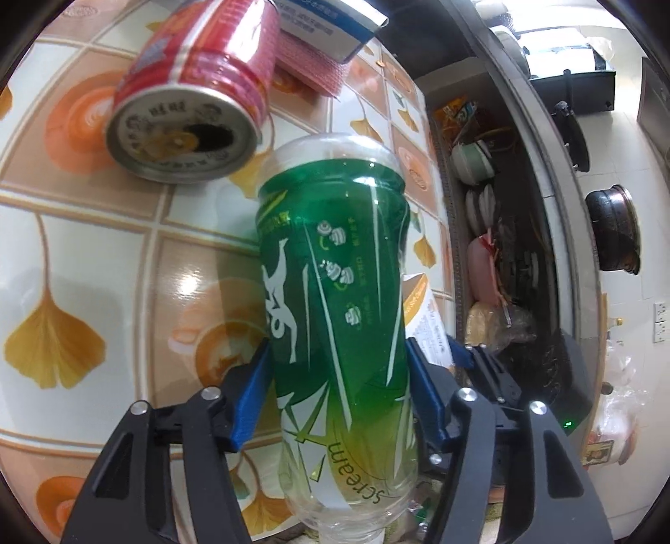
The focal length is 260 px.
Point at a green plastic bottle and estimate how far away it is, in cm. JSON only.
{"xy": [333, 214], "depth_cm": 8.7}
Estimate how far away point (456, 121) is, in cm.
78.2
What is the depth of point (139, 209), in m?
0.08
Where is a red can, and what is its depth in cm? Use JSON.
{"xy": [189, 114], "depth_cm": 5.6}
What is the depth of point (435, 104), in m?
0.81
